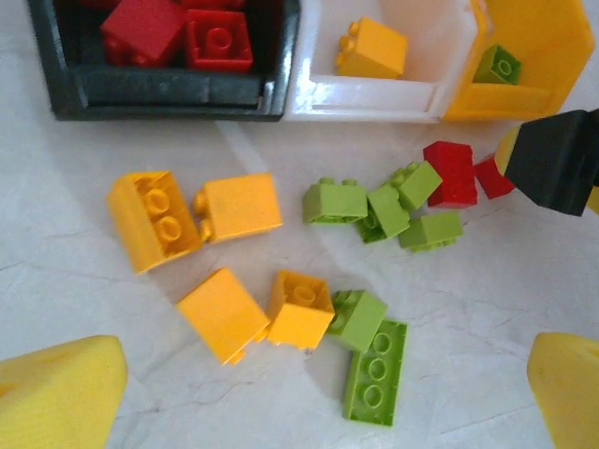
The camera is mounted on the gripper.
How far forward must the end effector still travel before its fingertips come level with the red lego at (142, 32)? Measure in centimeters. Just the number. 16.8
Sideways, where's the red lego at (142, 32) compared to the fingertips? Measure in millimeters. 98 to the left
